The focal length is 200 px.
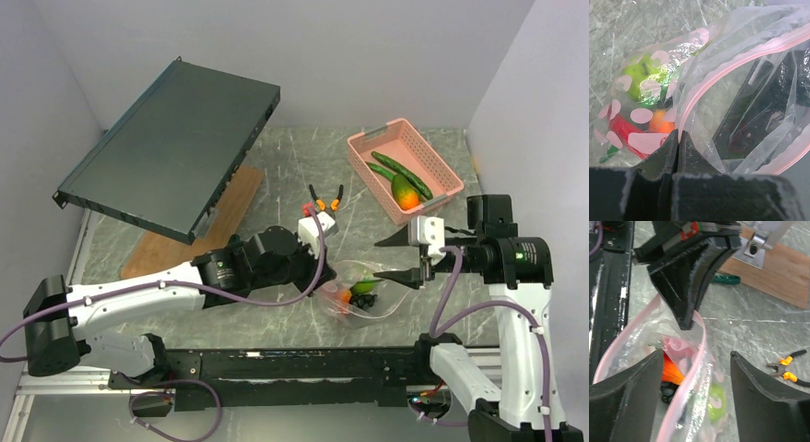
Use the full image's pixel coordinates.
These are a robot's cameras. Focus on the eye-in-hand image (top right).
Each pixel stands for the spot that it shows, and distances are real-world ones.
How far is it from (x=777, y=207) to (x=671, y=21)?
0.43 m

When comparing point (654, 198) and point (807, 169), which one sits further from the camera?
point (807, 169)

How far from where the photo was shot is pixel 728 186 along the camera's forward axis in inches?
1.28

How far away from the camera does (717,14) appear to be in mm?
460

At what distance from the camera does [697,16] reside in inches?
17.25

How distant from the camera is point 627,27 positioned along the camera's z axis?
0.37m

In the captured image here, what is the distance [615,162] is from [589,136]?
2.35 inches

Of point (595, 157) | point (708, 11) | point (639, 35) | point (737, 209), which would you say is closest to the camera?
point (737, 209)

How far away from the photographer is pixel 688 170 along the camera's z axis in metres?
0.08

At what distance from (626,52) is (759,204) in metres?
0.38

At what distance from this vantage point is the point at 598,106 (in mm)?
321

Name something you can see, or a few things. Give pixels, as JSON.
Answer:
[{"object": "zip-top bag", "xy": [780, 69]}]

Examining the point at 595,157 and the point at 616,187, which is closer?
the point at 616,187

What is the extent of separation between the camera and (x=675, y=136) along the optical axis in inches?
4.93

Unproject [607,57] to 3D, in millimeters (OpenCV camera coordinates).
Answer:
(-163, -94, 345)

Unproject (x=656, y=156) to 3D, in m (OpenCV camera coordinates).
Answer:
(-0.020, 0.021, 0.092)

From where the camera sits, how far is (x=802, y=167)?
448 mm

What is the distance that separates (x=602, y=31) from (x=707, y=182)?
0.40 meters
